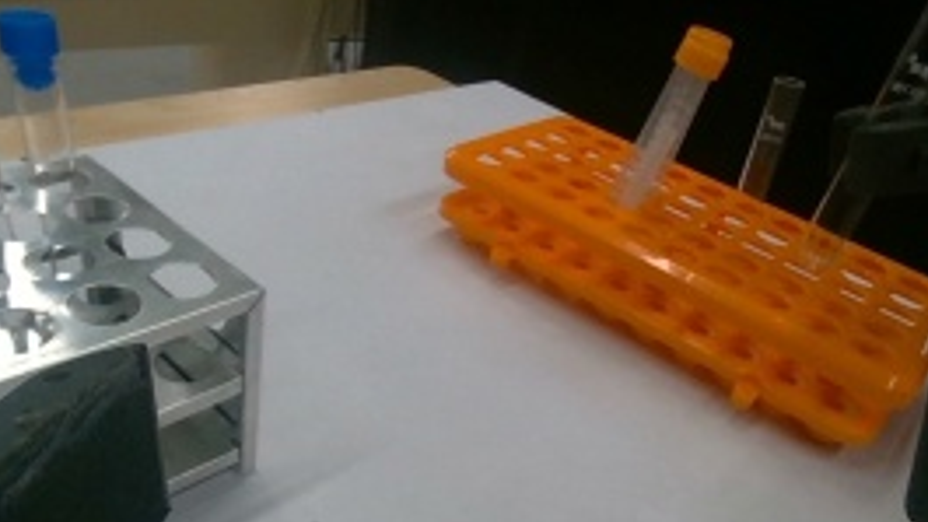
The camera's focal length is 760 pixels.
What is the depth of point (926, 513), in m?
0.091
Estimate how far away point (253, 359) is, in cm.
23.3
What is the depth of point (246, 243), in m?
0.378
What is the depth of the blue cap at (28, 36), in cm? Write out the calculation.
Physical size: about 2.2 cm
Edge pixels: (28, 8), (28, 85)
Apparent size = 85 - 8 = 77 px
Distance from the camera = focal length * physical size / apparent size = 760 * 2.2 / 77 = 21.7 cm
